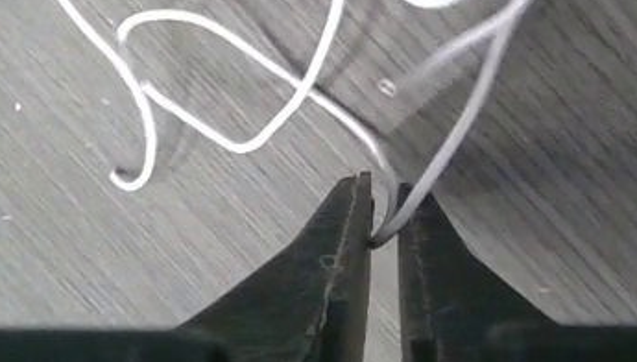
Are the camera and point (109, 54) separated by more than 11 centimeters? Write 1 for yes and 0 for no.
1
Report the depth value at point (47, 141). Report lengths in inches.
Approximately 8.7 inches
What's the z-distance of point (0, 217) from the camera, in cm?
Approximately 25.7 centimeters
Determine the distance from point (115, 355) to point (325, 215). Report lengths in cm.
Approximately 8.9 centimeters
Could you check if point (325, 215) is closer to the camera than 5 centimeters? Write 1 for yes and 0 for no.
0
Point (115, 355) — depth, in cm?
Approximately 3.6 centimeters
